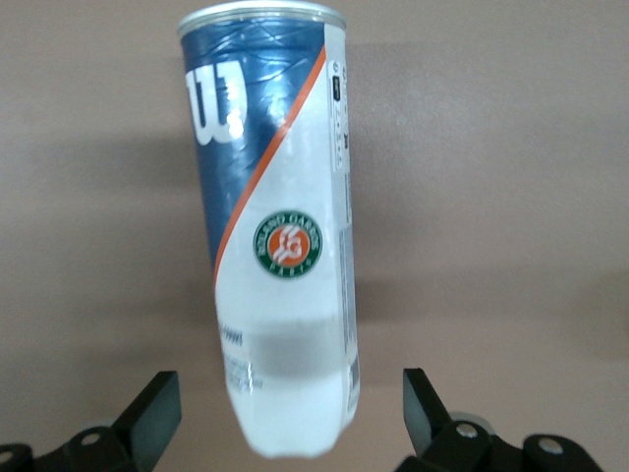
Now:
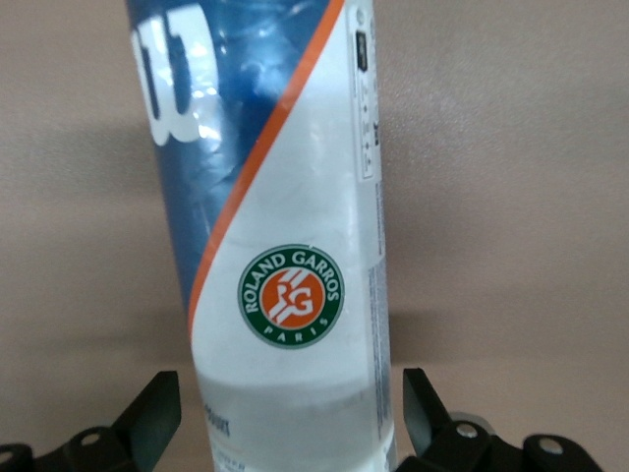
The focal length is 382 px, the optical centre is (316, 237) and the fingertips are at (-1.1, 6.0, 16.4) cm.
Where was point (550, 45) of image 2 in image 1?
[474, 81]
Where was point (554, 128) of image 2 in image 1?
[478, 141]
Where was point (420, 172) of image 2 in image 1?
[381, 169]
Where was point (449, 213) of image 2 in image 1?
[403, 201]
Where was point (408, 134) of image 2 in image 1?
[372, 141]
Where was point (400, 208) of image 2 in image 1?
[366, 196]
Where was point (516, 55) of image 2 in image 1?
[450, 87]
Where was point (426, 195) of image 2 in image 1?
[385, 186]
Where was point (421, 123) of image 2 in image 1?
[382, 133]
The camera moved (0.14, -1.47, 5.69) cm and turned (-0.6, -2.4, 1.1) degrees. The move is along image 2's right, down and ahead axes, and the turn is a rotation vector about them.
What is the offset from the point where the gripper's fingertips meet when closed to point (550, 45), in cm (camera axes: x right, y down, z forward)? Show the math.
In image 1: (474, 81)
Lens distortion: small
Without the rotation = (474, 81) rotated by (0.6, 2.4, -1.1) degrees = (491, 70)
Shift in x = 491 − 550 = -59 px
Pixels from centre = 491 − 316 = 175 px
Depth = (focal length × move right − pixels from centre × move ahead) / shift = (382 × 0.14 − 175 × 5.69) / (-59) = (53.48 − 995.75) / (-59) = -942.27 / (-59) = 16.0 cm
Right of the camera ≈ 9.9 cm
Down from the camera ≈ -8.2 cm
From the fingertips = (right, down, depth) − fingertips = (9.9, -8.2, 16.0) − (-1.1, 6.0, 16.4) = (11.0, -14.2, -0.4) cm
Is that point where the fingertips would close? no
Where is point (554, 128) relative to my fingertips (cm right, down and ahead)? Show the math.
In image 1: (478, 141)
Lens distortion: small
Without the rotation = (478, 141) rotated by (0.6, 2.4, -1.1) degrees = (496, 132)
Shift in x = 496 − 554 = -58 px
Pixels from centre = 496 − 316 = 180 px
Depth = (focal length × move right − pixels from centre × move ahead) / shift = (382 × 0.14 − 180 × 5.69) / (-58) = (53.48 − 1024.2) / (-58) = -970.72 / (-58) = 16.7 cm
Right of the camera ≈ 10.6 cm
Down from the camera ≈ -4.8 cm
From the fingertips = (right, down, depth) − fingertips = (10.6, -4.8, 16.7) − (-1.1, 6.0, 16.4) = (11.7, -10.8, 0.3) cm
Is that point where the fingertips would close? no
